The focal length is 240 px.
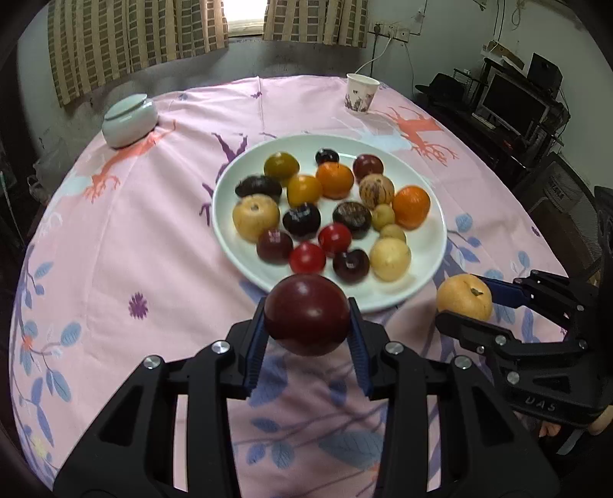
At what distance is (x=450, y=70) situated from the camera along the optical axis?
97.4cm

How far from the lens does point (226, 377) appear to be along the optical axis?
6.8 cm

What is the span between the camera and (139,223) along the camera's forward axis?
24.2 centimetres

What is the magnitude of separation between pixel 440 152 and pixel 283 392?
1.482 ft

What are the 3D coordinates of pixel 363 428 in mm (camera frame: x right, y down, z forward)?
(45, 145, 138)

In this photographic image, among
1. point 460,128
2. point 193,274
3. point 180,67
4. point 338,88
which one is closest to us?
point 193,274

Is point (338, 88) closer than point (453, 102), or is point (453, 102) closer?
point (338, 88)

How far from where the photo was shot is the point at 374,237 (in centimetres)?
24.7

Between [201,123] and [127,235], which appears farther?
[201,123]

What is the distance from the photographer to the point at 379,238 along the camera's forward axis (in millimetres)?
228

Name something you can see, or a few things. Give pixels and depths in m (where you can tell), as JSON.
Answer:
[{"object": "white plate", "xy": [428, 268], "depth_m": 0.200}, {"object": "monitor", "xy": [512, 102]}, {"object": "dark red plum", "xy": [306, 313], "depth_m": 0.092}, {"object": "pale green lidded jar", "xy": [130, 120], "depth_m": 0.328}, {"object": "yellow-orange round fruit", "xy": [464, 297], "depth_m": 0.124}, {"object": "paper cup", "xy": [361, 94], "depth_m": 0.407}]

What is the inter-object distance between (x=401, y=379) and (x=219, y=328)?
0.16 meters

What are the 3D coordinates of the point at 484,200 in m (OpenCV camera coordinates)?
(0.291, -0.069, 0.301)

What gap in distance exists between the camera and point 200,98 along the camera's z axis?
1.564 ft

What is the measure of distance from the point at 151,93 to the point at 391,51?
1.24m

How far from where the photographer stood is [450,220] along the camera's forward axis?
273 millimetres

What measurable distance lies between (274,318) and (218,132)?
0.38 metres

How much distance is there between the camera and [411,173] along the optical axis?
0.934 ft
